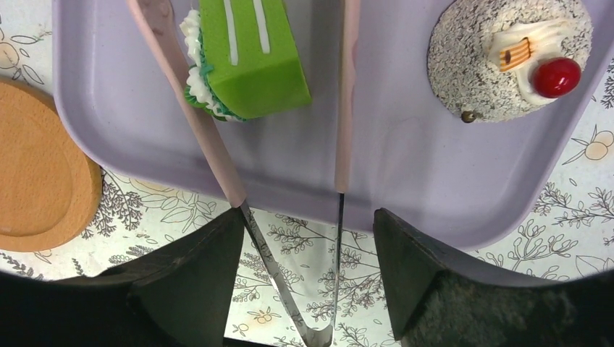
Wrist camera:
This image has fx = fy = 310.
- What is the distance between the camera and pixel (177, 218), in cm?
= 16.5
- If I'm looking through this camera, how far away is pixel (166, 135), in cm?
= 14.9
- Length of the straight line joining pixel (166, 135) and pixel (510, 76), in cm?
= 14.8
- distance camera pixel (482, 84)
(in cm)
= 11.6
